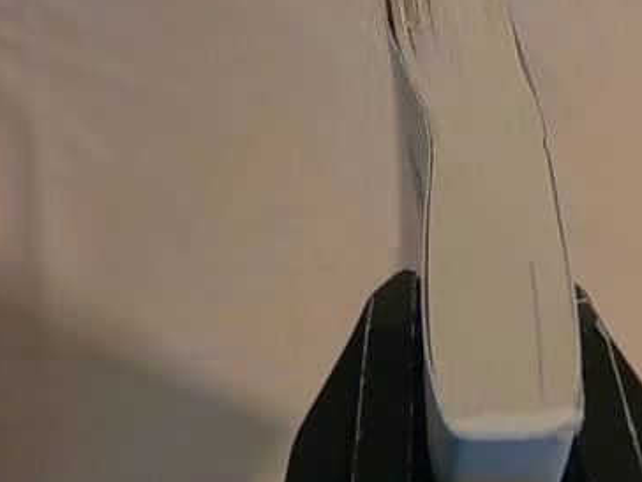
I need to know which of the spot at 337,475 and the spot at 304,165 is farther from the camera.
The spot at 304,165 is the more distant one.
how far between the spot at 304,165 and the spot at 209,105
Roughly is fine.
90 millimeters
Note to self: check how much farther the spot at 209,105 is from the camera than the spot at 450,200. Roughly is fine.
Depth difference is 495 millimeters.
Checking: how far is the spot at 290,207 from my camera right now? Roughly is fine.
Roughly 535 millimeters from the viewpoint.
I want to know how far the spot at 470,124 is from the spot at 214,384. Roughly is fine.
~385 millimeters
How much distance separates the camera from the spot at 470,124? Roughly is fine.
92 millimeters.
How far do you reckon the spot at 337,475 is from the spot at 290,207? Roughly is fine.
It comes to 469 millimeters.
